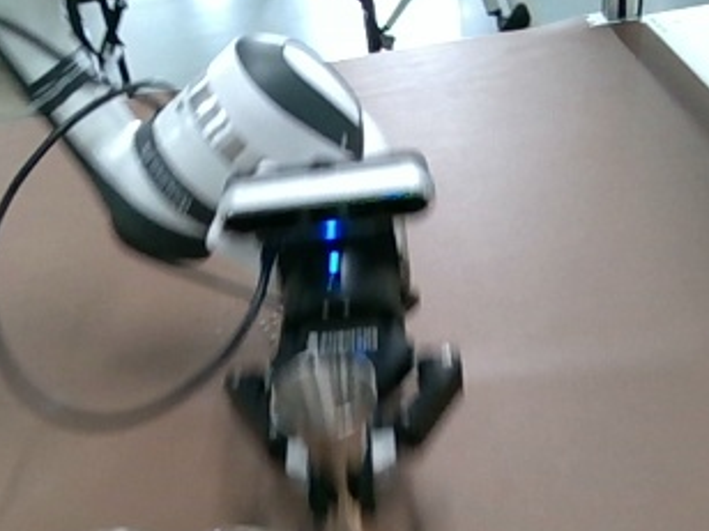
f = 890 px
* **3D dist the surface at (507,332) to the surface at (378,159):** 26.3 cm.
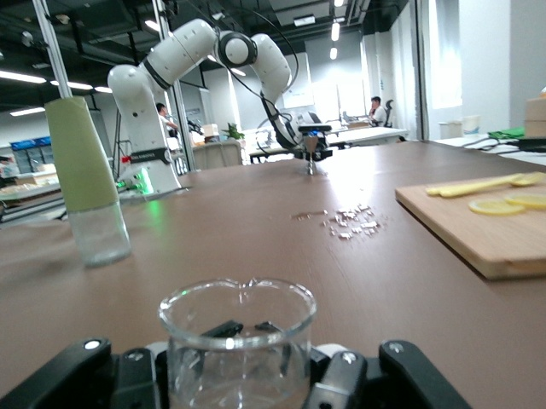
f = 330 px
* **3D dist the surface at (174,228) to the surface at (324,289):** 39.1 cm.
